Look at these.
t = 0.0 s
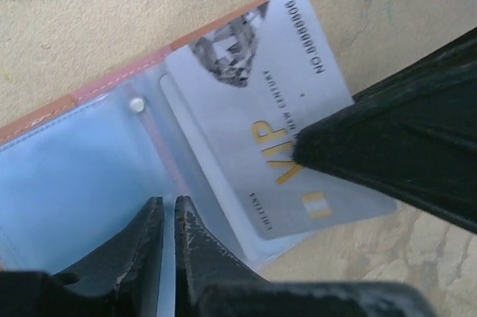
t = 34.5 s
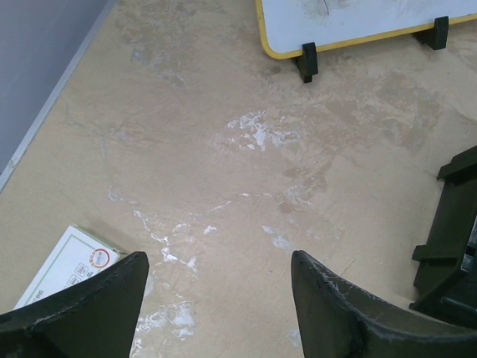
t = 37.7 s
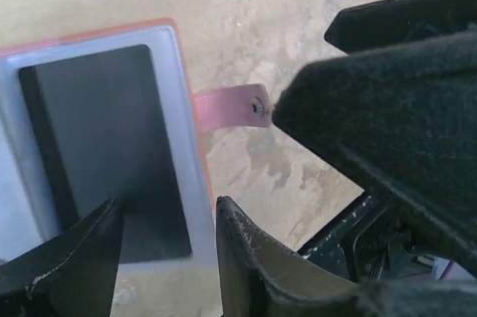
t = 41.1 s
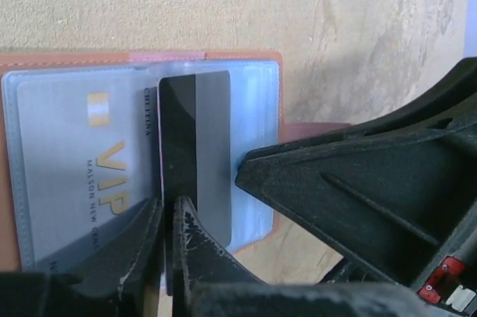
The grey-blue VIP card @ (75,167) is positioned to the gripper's left.
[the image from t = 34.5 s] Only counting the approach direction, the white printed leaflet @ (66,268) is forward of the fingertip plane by 2.8 inches.
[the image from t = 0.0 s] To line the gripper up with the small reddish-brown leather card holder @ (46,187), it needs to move 1.8 inches to the left.
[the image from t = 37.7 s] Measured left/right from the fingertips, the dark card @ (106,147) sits 1.1 inches to the left.
